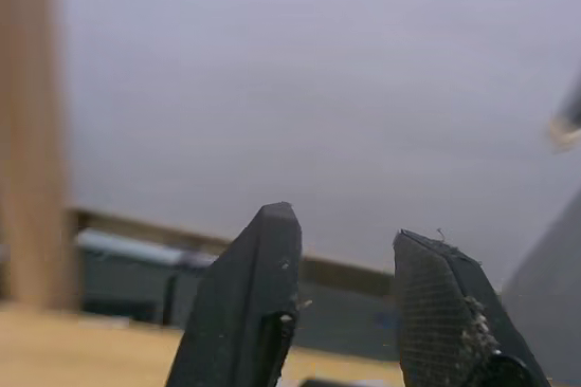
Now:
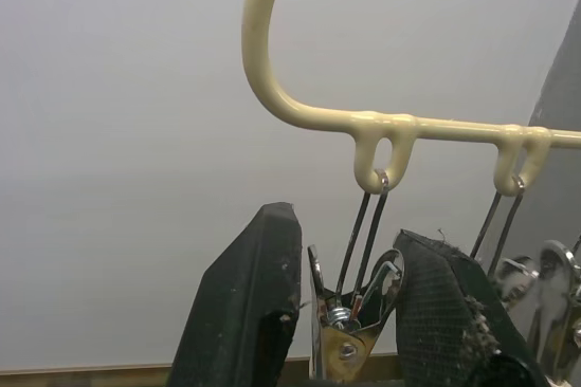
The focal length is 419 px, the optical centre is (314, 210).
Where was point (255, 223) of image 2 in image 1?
on the gripper
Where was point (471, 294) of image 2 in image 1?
on the gripper
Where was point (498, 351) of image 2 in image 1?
on the gripper
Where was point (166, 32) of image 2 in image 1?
out of view
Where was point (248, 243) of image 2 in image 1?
on the gripper
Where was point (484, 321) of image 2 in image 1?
on the gripper
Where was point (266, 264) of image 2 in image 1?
on the gripper
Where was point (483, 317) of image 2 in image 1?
on the gripper
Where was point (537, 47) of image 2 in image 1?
out of view
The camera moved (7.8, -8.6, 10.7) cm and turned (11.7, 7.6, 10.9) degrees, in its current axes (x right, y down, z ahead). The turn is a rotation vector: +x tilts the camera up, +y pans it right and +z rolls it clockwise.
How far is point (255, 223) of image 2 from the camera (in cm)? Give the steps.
Match in image 1: it moves with the camera, so can't triangulate
Depth ~ 8.6 cm
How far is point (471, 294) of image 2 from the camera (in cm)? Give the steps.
Match in image 1: it moves with the camera, so can't triangulate
Depth ~ 7.3 cm
